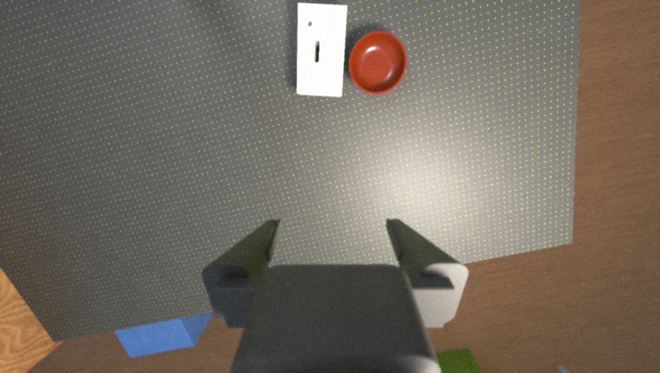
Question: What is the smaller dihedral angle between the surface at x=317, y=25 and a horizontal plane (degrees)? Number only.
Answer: 0

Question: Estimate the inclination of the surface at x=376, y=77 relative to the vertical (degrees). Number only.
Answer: 89

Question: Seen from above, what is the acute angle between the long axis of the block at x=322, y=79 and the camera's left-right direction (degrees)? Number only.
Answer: 87

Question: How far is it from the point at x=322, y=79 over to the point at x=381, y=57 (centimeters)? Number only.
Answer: 9.7

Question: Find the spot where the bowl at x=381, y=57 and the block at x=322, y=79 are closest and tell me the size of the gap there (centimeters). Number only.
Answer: 0.8

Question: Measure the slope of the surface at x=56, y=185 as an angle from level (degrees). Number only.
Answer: 0

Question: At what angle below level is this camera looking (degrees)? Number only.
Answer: 73

